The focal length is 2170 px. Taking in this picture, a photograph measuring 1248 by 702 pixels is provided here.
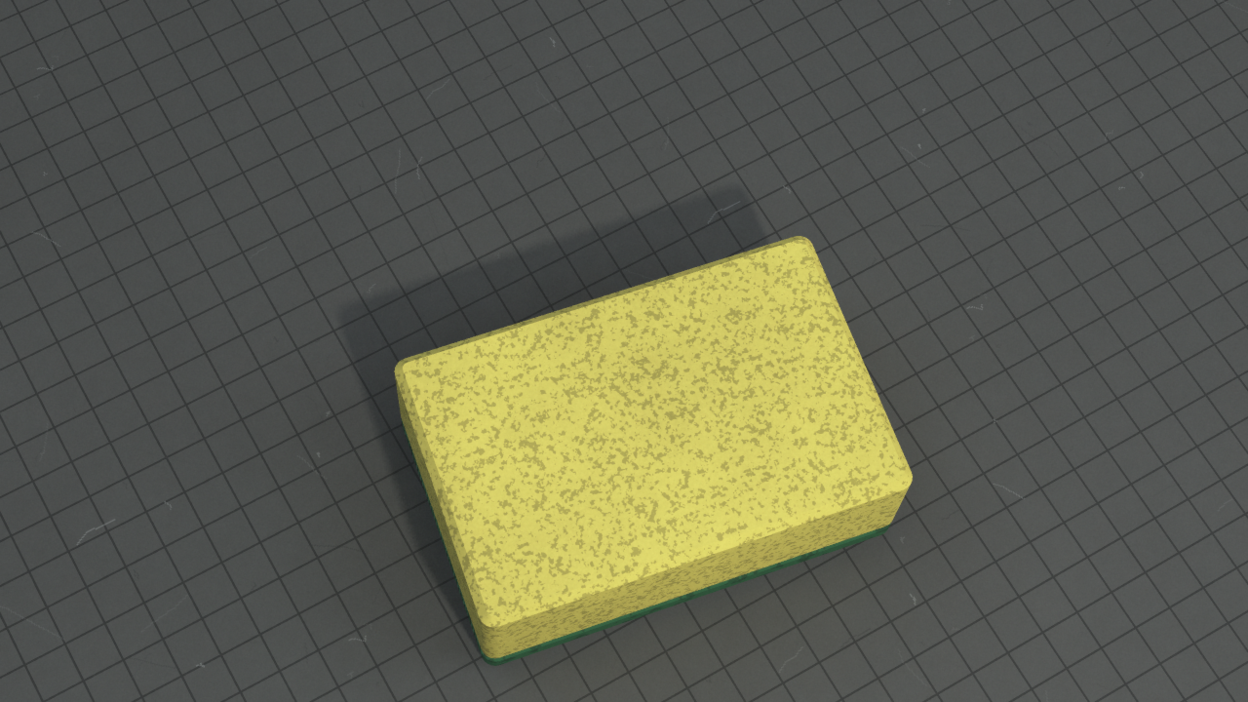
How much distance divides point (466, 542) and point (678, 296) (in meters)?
0.080

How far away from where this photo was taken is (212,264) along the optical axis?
563mm

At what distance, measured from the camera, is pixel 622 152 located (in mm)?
581

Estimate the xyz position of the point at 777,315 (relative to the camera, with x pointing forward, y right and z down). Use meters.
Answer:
(0.523, 0.037, -0.009)

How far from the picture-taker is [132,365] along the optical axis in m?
0.551

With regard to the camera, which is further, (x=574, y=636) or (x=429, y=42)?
(x=429, y=42)

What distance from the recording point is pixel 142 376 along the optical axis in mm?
550

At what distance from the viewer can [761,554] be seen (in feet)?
1.695

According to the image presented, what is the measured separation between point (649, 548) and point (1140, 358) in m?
0.150

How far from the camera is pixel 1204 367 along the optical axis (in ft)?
1.849

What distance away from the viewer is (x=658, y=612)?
0.532 m

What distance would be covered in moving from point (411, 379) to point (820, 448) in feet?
0.321

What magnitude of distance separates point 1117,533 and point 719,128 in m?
0.150

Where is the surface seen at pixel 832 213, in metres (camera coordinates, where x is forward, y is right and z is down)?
(0.576, 0.055, -0.037)

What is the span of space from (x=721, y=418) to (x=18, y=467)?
176mm

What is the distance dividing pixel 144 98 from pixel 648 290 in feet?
0.509

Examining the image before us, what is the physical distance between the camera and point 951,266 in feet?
1.876

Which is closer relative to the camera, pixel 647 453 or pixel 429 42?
pixel 647 453

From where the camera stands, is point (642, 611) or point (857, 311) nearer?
point (642, 611)

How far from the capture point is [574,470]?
1.658 ft

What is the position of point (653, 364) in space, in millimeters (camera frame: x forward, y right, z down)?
(517, 7, 3)
